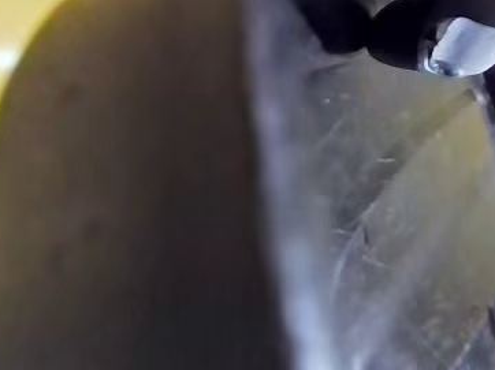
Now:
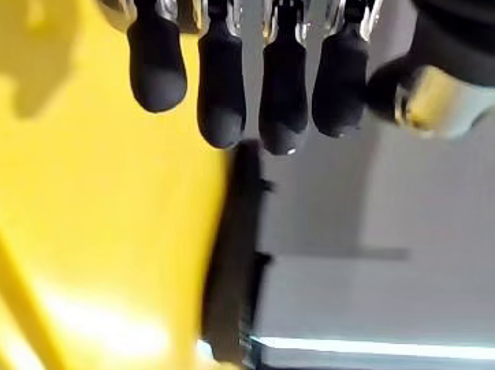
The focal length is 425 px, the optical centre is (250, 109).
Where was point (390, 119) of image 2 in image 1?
on the gripper
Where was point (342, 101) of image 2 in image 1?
moved
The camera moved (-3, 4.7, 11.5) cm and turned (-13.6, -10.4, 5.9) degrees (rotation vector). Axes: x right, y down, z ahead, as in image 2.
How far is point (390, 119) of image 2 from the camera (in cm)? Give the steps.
Match in image 1: it moves with the camera, so can't triangulate
Depth: about 10.6 cm
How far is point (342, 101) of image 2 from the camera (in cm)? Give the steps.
Match in image 1: it moved, so can't triangulate
Depth: about 12.1 cm
